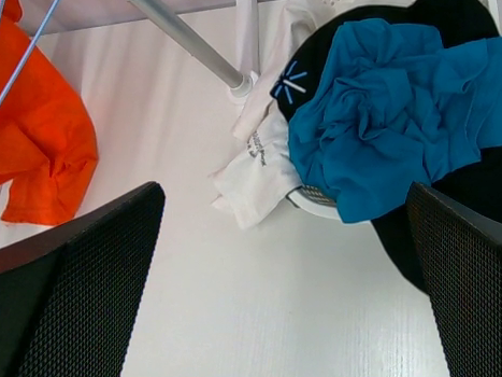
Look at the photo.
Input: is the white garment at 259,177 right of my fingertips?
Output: no
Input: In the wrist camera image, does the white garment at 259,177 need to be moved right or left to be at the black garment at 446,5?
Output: right
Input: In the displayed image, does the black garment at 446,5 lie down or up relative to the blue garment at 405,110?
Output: up
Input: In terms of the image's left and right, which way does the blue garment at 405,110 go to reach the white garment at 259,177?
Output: left
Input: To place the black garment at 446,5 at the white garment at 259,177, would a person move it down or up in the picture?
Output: down
